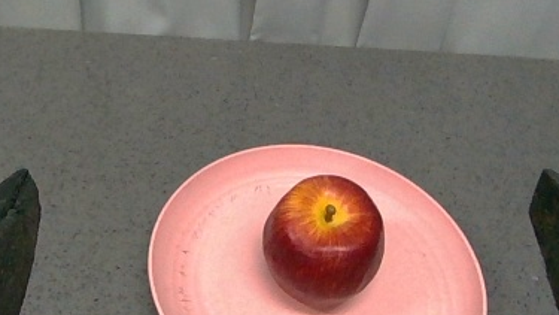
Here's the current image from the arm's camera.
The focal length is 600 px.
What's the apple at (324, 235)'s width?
0.082 metres, roughly.
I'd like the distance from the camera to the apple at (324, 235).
It's 0.369 metres away.
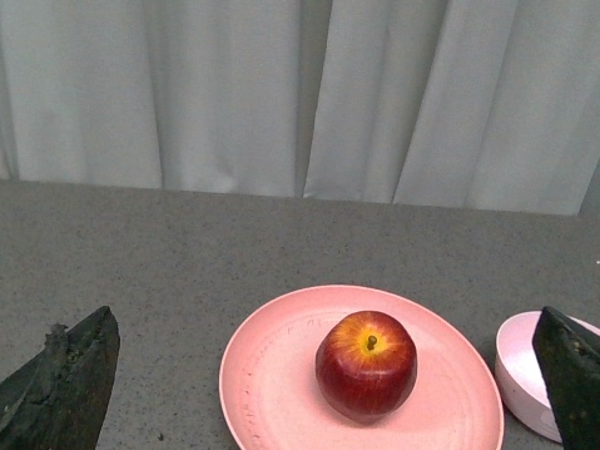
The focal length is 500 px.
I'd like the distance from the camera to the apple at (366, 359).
It's 0.371 metres away.
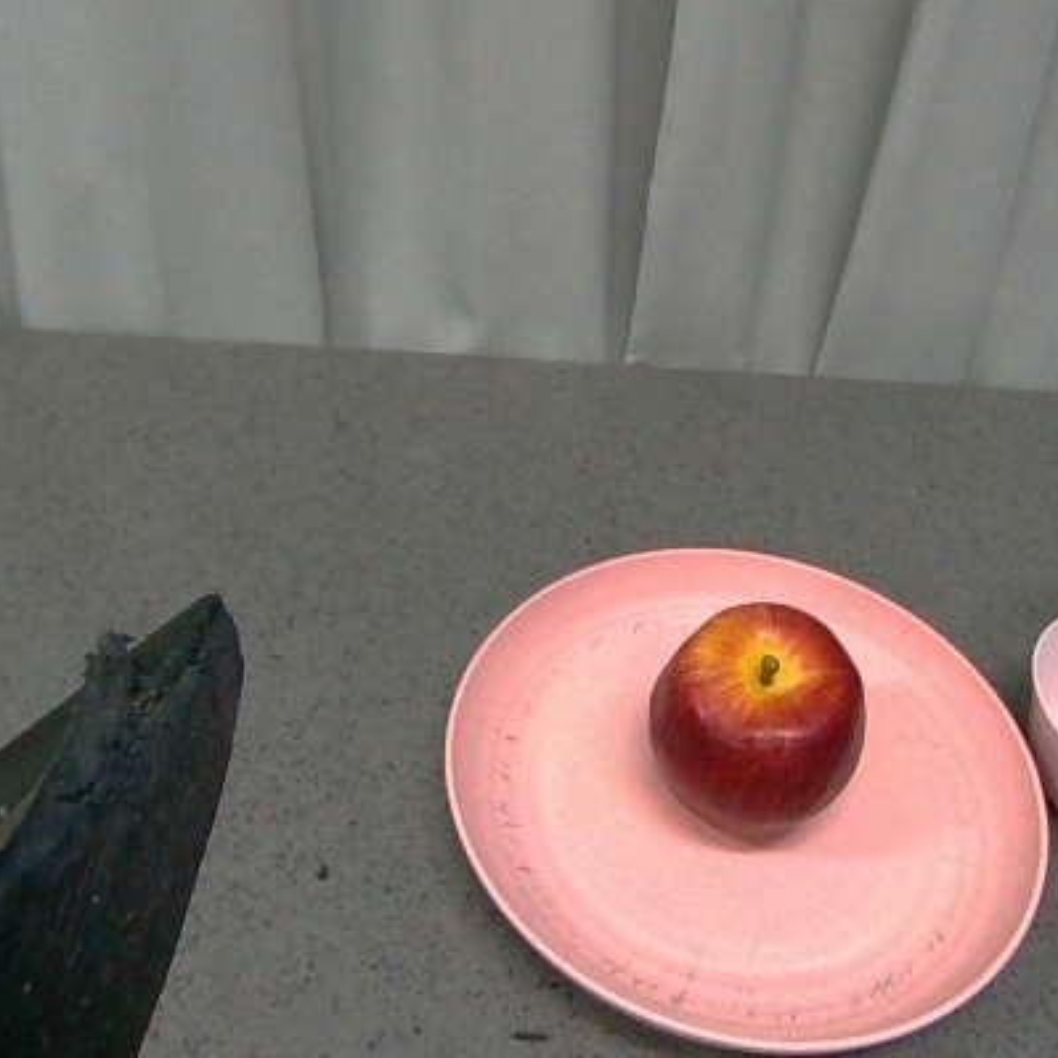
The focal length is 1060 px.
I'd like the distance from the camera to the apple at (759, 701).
It's 0.371 metres away.
